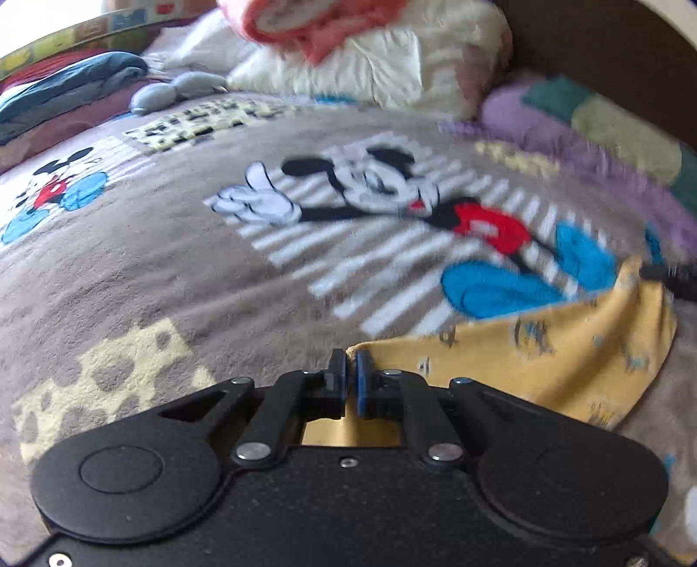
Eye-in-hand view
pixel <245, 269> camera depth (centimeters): 21.2
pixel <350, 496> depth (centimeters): 4.8
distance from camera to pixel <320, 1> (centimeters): 50.8
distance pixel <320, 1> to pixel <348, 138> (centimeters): 43.1
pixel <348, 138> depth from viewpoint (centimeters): 40.8
